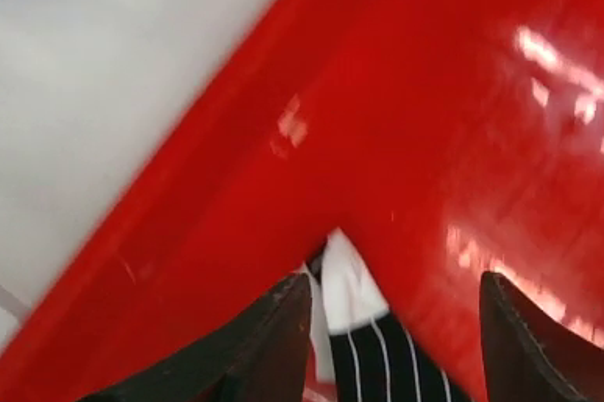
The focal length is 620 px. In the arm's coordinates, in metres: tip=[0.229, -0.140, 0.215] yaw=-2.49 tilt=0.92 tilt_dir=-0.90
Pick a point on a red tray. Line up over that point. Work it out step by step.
Red tray: pixel (553, 66)
Going straight down, the gripper lands at: (398, 262)
Error right in the image ≈ 0.089 m
Error up in the image ≈ 0.110 m
Image right, in the arm's axes = (cos(yaw), sin(yaw)) = (cos(-2.49), sin(-2.49)) = (-0.795, -0.606)
Image up, in the arm's axes = (-sin(yaw), cos(yaw)) = (0.606, -0.795)
Move = error right × image right + error up × image up = 0.089 × (-0.795, -0.606) + 0.110 × (0.606, -0.795) = (-0.004, -0.141) m
Target = tip + move = (0.229, -0.140) + (-0.004, -0.141) = (0.225, -0.281) m
Length of the move = √((-0.004)² + (-0.141)²) = 0.141 m
Lined up before moving (within 0.02 m)? 0.141 ≥ 0.02, so no
